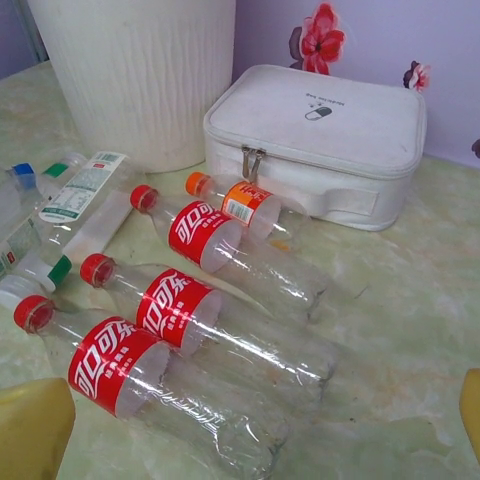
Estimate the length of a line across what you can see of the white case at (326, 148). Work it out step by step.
True span ≈ 23.8 cm
Opposite edges: (205, 128), (417, 164)
Span in pixels = √((417 − 205)² + (164 − 128)²) = 215 px
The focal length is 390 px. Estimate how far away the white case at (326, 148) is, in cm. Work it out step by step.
Depth = focal length × true span ÷ span in pixels = 390 × 23.8 ÷ 215 = 43.2 cm
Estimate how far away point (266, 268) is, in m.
0.36
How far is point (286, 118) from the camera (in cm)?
47.4
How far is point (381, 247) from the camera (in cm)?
45.1
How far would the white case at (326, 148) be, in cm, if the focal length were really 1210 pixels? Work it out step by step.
Depth = focal length × true span ÷ span in pixels = 1210 × 23.8 ÷ 215 = 133.9 cm
